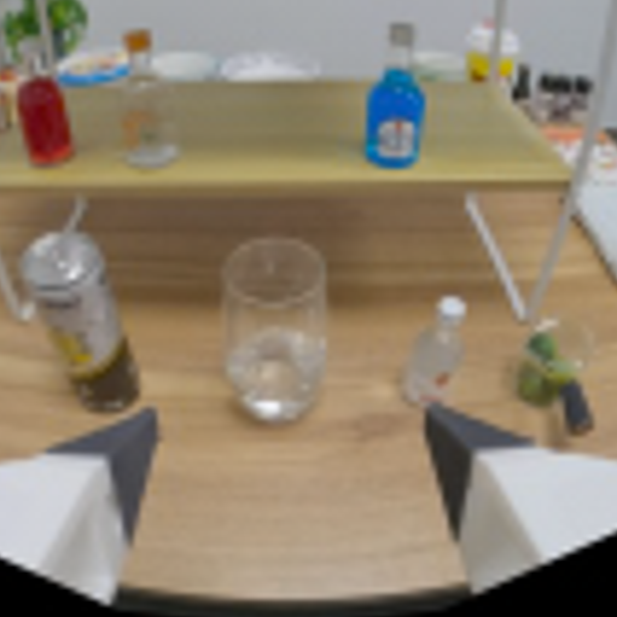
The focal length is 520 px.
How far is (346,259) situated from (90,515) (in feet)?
1.47

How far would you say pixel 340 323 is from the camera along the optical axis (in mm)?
461

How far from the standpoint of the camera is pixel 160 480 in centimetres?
34.6

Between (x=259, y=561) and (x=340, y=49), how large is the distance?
208.8cm

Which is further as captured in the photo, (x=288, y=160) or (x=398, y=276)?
(x=398, y=276)

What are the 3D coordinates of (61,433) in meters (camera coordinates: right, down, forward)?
(-0.189, 0.110, 0.362)

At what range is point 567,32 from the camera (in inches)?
74.76

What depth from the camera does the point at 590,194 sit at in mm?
573

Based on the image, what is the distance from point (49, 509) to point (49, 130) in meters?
0.32

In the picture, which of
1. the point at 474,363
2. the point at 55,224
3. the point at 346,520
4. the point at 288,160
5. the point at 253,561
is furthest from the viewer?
the point at 55,224

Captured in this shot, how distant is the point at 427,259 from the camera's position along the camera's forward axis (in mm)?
525

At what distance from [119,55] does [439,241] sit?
56.4cm

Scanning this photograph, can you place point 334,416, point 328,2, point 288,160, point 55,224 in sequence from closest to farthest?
point 288,160, point 334,416, point 55,224, point 328,2

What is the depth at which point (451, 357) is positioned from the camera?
354mm

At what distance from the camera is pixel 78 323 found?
0.30 meters

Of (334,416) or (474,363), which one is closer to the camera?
(334,416)

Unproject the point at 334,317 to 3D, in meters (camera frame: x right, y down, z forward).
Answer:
(0.024, 0.009, 0.466)

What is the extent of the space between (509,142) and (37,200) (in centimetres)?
55.4

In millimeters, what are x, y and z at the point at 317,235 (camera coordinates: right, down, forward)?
(10, -78, 550)

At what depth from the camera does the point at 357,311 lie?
47.2 cm

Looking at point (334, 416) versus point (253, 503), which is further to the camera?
point (334, 416)

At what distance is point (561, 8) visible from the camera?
1817 millimetres

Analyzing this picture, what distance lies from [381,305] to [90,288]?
10.73 inches
